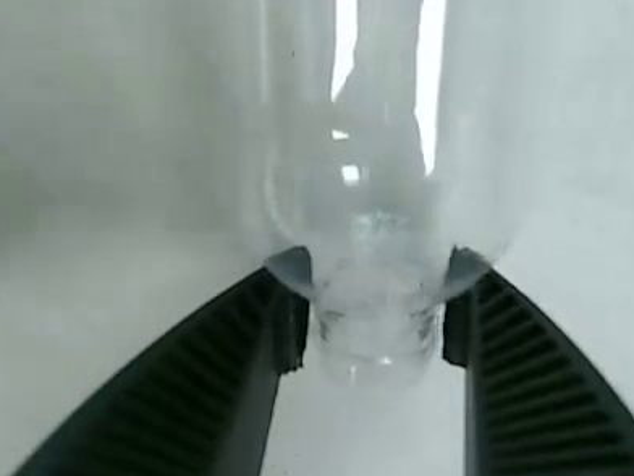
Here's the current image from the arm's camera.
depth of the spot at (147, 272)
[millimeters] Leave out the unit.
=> 140
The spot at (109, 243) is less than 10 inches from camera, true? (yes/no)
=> Yes.
